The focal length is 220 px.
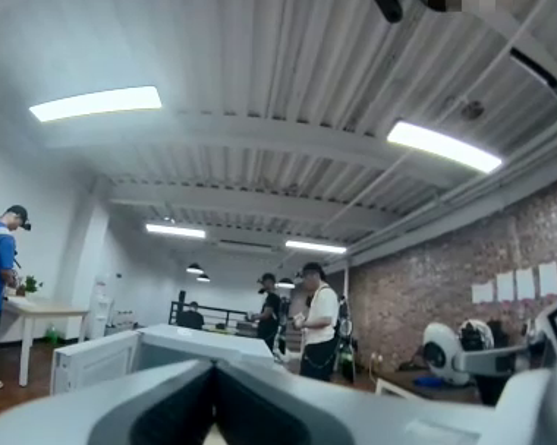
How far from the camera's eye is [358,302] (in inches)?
190.84

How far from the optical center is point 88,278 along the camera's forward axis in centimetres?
257.0

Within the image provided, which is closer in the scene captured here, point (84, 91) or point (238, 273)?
point (84, 91)

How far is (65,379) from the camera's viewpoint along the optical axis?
0.631ft

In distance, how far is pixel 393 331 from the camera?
3579mm

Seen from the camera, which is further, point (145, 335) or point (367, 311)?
point (367, 311)

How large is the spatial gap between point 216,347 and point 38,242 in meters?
3.09

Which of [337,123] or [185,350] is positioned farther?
[337,123]

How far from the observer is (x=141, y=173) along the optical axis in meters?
2.96

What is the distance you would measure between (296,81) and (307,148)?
24.42 inches

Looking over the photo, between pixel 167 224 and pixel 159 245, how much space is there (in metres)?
1.24

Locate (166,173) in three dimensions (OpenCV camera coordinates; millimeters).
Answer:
(-1638, -793, 3038)

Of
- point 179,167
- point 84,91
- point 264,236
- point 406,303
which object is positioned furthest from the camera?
point 264,236

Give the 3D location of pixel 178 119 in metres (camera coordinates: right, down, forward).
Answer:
(-0.942, -1.078, 2.002)

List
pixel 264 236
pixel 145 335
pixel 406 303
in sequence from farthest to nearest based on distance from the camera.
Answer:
pixel 264 236 → pixel 406 303 → pixel 145 335

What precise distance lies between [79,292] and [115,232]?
1.56 metres

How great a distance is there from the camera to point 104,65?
4.461ft

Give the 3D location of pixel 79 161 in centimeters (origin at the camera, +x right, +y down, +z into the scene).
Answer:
(-289.0, -106.8, 246.0)

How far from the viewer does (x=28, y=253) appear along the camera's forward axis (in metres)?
1.58

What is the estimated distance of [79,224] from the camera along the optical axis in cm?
254.7

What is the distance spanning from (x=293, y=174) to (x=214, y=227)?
259.2cm

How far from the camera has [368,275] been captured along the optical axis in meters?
4.75

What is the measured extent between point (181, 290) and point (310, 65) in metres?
4.63
